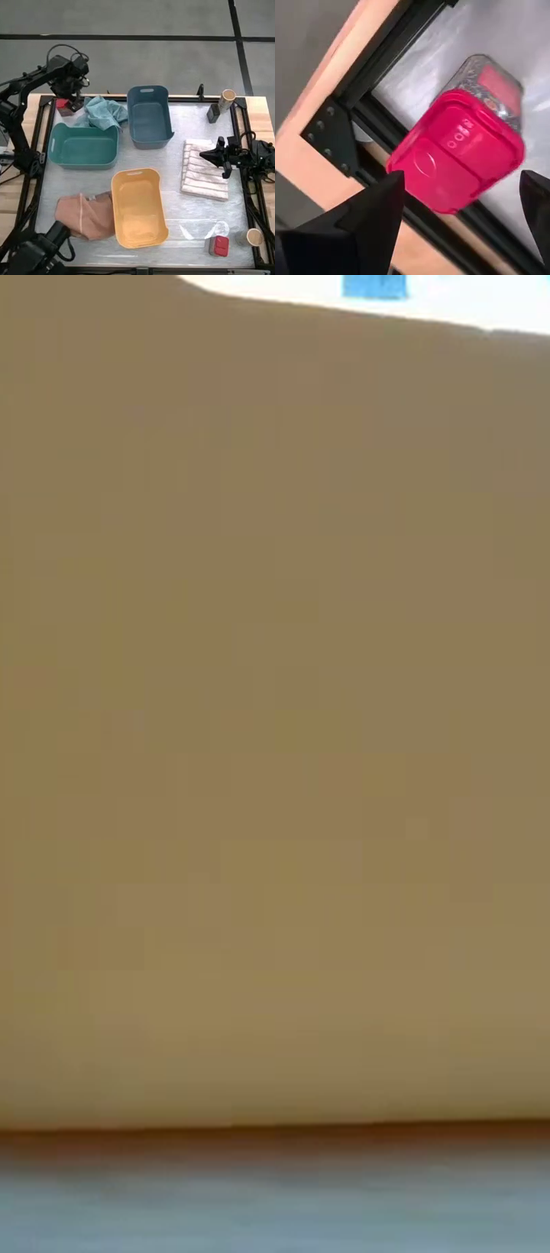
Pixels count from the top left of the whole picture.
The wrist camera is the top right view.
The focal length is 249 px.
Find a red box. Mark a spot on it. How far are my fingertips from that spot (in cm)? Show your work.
Where the fingertips would meet: pixel (465, 182), depth ≈ 11.0 cm
Red box: pixel (459, 149), depth ≈ 10.7 cm
Ahead = object depth - fingertip depth = 10.7 - 11.0 = -0.3 cm
Right of the fingertips ≈ -0.3 cm
Down from the fingertips ≈ -1.5 cm
Total distance = sqrt(ahead^2 + right^2 + down^2) = sqrt((-0.3)^2 + (-0.3)^2 + (-1.5)^2) = 1.6 cm
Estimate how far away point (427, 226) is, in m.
0.243
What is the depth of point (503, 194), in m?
0.219
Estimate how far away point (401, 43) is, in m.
0.161
